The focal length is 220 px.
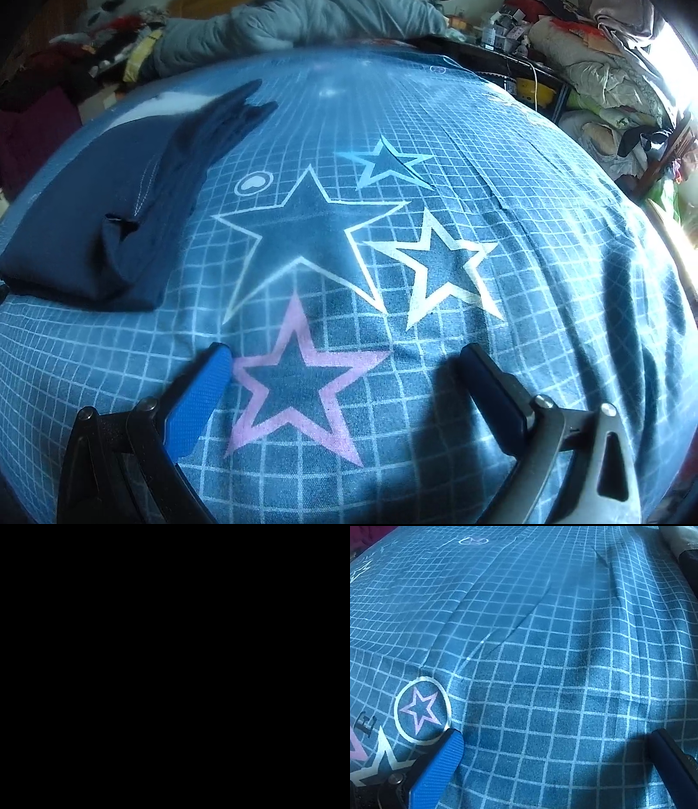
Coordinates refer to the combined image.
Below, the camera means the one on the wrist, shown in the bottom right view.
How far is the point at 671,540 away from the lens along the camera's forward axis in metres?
0.201

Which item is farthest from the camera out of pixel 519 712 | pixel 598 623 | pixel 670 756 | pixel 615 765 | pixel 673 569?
pixel 673 569

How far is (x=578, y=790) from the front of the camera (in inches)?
3.52

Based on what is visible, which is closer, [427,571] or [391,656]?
[391,656]

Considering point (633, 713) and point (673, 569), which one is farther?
point (673, 569)

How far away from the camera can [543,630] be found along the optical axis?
14.7 cm

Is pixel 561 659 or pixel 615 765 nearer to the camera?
pixel 615 765

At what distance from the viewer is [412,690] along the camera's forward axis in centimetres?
13.0

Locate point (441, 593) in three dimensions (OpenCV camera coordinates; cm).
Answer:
(-7.8, -6.9, 18.4)

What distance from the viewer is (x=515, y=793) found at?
0.093 metres

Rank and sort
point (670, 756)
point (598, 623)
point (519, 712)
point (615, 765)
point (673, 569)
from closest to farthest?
point (670, 756) < point (615, 765) < point (519, 712) < point (598, 623) < point (673, 569)

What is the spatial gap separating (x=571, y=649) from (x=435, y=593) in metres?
0.139

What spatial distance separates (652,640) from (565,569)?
111 mm

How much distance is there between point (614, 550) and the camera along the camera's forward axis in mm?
214

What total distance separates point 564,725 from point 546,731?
0.034ft

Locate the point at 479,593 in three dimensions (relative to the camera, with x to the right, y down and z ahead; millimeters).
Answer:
(-41, -64, 179)

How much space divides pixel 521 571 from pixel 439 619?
0.090 meters

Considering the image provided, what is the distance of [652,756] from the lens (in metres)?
0.090

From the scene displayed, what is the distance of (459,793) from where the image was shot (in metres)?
0.095

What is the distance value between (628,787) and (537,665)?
8.6cm

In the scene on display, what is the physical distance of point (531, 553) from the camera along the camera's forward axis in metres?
0.218

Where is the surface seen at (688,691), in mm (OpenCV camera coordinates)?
(102, 14, 106)

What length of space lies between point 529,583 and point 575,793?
0.544 feet
